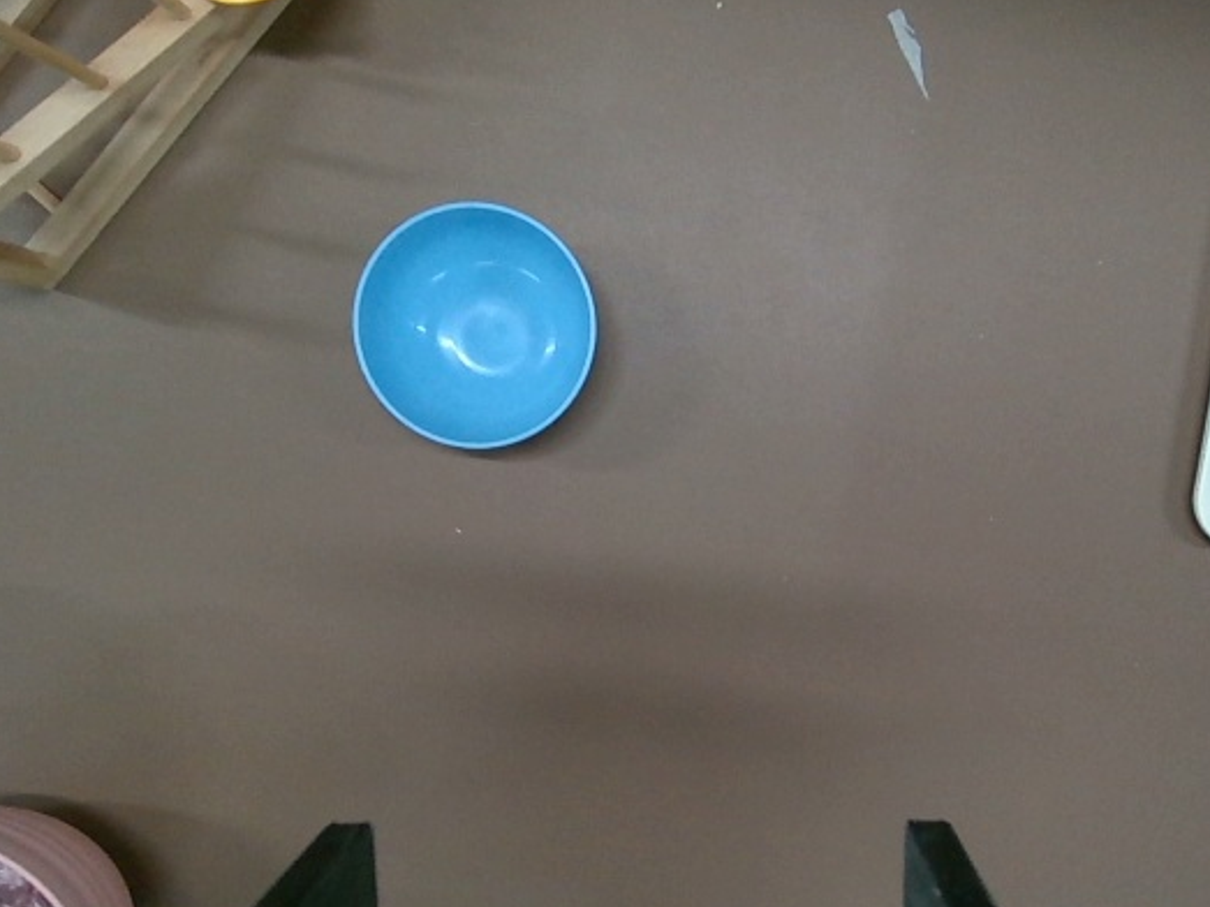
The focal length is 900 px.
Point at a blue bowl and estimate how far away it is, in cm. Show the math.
Position in the image: (473, 311)
Edges: (475, 204), (475, 447)
Size in pixels = 447 − 204 = 243 px
Actual size ≈ 13.5 cm
Depth = focal length × actual size ÷ size in pixels = 900 × 13.5 ÷ 243 = 50.0 cm
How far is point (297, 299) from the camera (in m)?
0.543
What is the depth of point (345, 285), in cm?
54.3
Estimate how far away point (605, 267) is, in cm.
54.3
